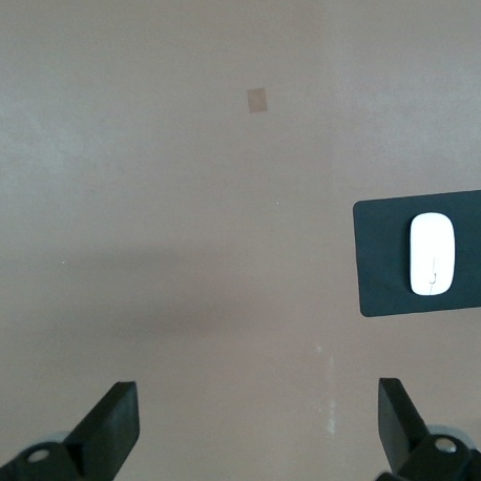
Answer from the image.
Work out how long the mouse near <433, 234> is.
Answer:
4.3 in
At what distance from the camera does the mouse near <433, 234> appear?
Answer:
21.1 in
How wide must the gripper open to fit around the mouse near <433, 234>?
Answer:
2.3 in
